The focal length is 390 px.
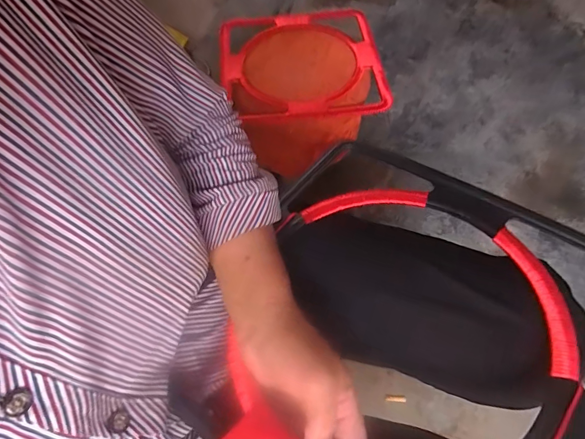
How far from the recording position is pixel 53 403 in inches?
8.87

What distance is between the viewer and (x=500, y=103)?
1174 mm

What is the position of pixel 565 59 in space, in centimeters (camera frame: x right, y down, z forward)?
(83.8, -49.1, 121.5)

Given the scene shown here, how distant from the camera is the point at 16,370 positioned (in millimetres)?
213

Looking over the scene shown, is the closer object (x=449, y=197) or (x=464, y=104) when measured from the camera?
(x=449, y=197)

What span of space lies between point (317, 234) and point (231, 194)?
102 mm

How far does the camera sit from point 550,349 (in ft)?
0.949

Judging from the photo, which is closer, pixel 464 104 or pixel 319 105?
pixel 319 105

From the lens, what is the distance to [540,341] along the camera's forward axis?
293mm

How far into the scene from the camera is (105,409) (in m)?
0.260

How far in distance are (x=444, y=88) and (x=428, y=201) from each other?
88.0 centimetres

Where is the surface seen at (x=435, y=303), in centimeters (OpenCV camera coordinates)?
(12.0, 7.1, 32.8)

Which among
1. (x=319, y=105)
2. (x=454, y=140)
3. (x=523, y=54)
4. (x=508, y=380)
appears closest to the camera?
(x=508, y=380)

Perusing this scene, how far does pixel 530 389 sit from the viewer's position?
1.050 feet

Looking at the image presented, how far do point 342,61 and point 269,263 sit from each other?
65.5 centimetres

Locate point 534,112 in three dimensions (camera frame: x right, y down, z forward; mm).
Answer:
(695, -308, 1132)

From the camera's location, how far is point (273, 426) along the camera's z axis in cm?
28.9

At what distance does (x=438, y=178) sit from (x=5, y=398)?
1.270 feet

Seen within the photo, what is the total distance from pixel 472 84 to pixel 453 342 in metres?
1.085

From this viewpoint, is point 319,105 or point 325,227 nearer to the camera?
point 325,227

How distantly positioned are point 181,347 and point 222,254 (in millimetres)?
89

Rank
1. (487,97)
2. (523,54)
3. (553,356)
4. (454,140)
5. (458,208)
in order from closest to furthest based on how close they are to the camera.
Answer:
(553,356)
(458,208)
(454,140)
(487,97)
(523,54)

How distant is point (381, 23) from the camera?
1369 millimetres
